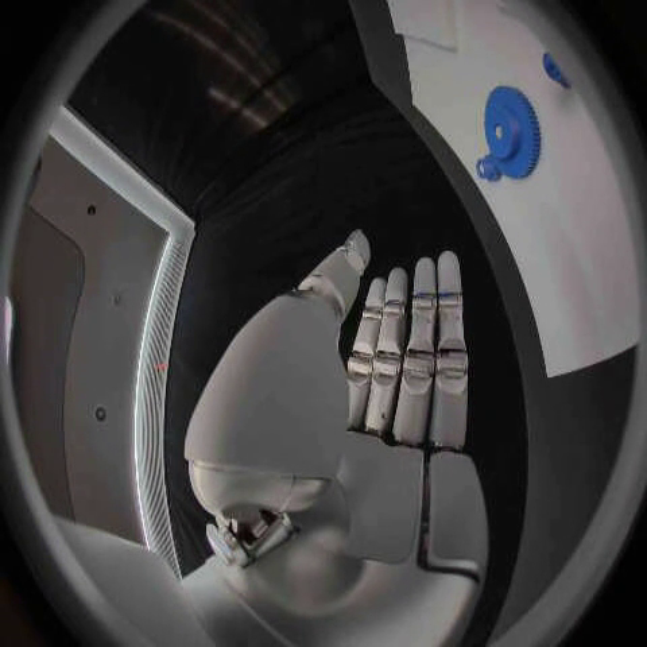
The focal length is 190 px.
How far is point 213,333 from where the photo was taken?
0.931m

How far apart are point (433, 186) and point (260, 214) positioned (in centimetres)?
90.5

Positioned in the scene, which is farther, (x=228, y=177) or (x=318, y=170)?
(x=228, y=177)

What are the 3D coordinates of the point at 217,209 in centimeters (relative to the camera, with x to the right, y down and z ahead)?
(-91.0, -76.9, 126.9)

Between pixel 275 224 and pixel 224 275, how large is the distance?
0.410 meters

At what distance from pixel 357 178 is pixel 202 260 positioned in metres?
1.173

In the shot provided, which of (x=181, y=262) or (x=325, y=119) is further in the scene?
(x=181, y=262)

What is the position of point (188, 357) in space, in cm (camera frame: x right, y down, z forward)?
(-93.5, 18.6, 102.7)

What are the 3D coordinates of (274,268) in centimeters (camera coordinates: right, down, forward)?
(-24.2, -20.6, 82.3)

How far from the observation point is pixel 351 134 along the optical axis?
2.696 ft

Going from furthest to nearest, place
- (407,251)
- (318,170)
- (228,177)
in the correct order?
(228,177)
(318,170)
(407,251)

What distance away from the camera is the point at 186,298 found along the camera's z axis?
118.1 cm

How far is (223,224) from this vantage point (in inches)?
45.39

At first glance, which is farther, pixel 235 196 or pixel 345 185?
pixel 235 196

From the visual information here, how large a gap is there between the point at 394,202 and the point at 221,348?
98.8 cm

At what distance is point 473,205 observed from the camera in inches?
6.72

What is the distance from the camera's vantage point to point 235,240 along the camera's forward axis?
1.024 meters

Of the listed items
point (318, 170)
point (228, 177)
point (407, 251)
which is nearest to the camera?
point (407, 251)

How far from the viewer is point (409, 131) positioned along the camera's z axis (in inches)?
26.42

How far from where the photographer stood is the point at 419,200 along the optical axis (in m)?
0.597

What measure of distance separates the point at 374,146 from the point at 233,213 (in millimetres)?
977

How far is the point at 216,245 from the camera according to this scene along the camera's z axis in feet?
3.690

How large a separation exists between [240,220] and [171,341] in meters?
0.966
